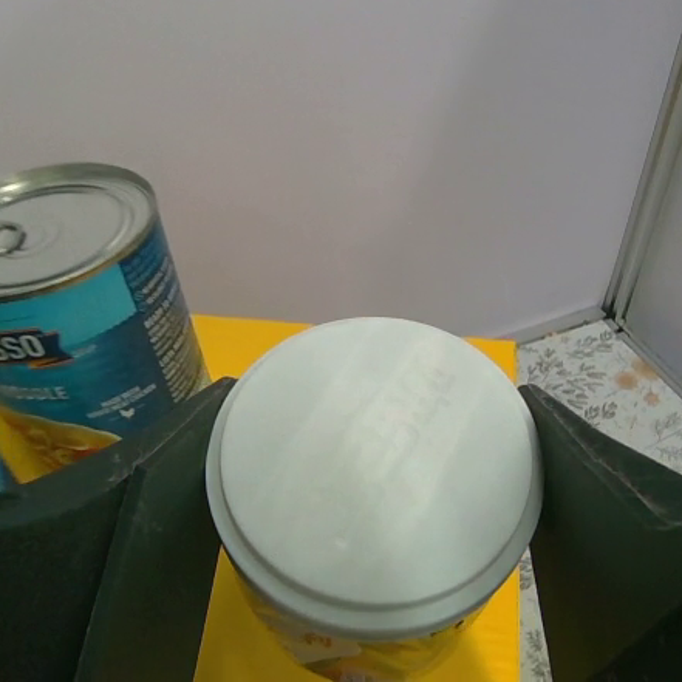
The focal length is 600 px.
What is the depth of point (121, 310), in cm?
20.7
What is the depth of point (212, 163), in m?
0.523
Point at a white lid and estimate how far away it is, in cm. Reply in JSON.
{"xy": [375, 469], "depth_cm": 11.1}
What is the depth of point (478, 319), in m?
0.794
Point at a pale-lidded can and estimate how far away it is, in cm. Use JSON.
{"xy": [40, 271], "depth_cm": 19.5}
